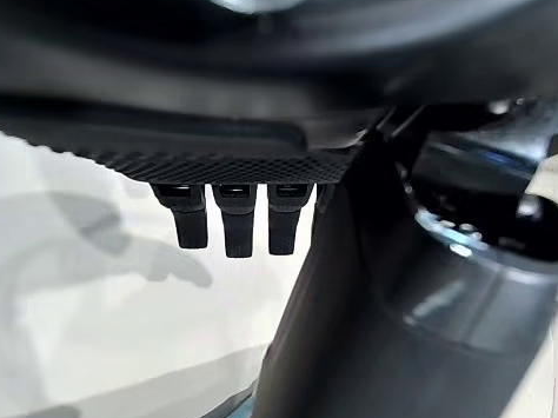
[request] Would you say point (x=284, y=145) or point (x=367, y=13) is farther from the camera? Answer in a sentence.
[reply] Checking point (x=284, y=145) against point (x=367, y=13), the farther from the camera turns out to be point (x=284, y=145).
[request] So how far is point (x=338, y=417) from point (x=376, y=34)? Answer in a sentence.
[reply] The straight-line distance between point (x=338, y=417) and point (x=376, y=34) is 2.4 inches.
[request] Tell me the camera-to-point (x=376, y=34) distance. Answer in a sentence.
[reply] Looking through the camera, point (x=376, y=34) is about 1.9 inches away.
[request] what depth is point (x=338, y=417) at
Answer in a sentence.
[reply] Point (x=338, y=417) lies at roughly 2.4 inches from the camera.
